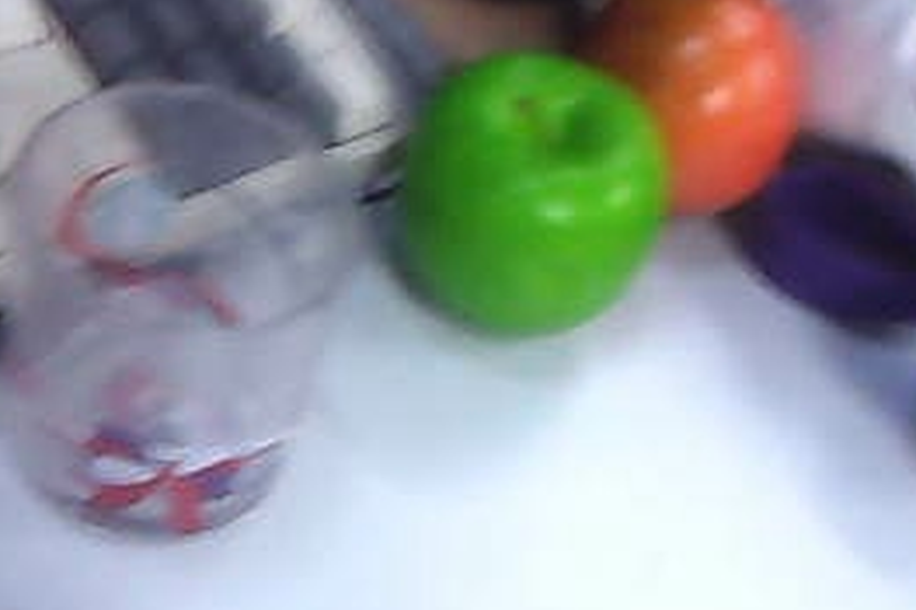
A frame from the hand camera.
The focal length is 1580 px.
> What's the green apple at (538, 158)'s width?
That'd be about 7.5 cm.
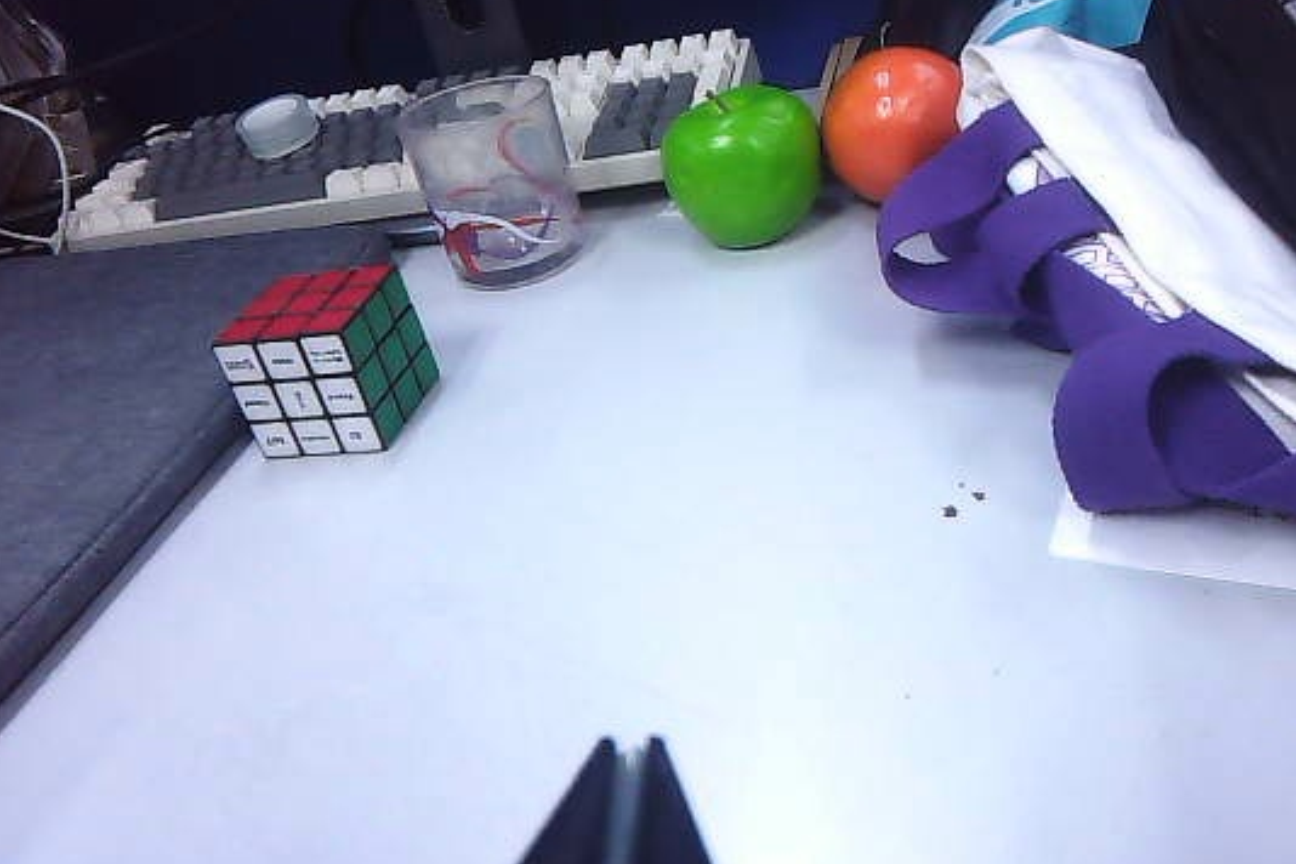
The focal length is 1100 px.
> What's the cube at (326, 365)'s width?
That'd be about 7.9 cm.
